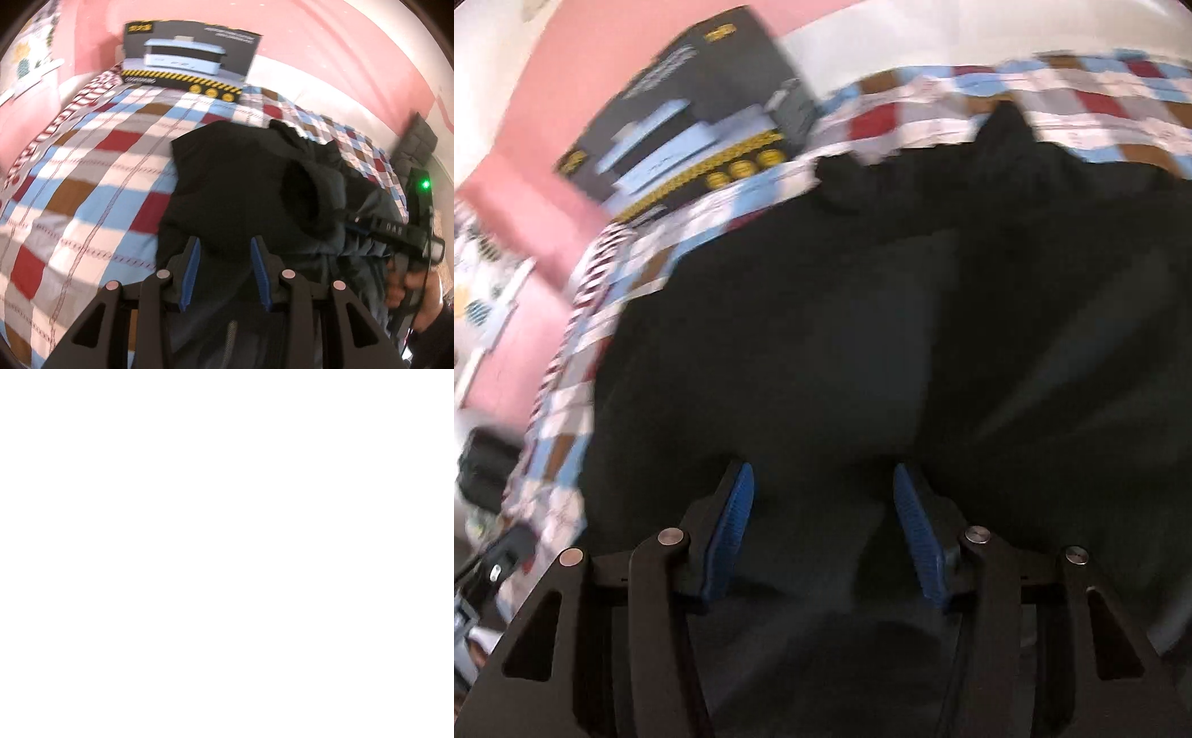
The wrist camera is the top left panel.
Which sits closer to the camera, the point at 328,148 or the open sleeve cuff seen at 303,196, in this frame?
the open sleeve cuff seen at 303,196
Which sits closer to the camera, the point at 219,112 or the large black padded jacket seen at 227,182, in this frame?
the large black padded jacket seen at 227,182
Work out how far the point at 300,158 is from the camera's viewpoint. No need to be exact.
about 33 centimetres
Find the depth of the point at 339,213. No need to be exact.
about 21 centimetres
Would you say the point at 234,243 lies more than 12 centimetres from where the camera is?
yes
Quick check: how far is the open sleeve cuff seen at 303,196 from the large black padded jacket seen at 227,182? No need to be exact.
about 11 centimetres
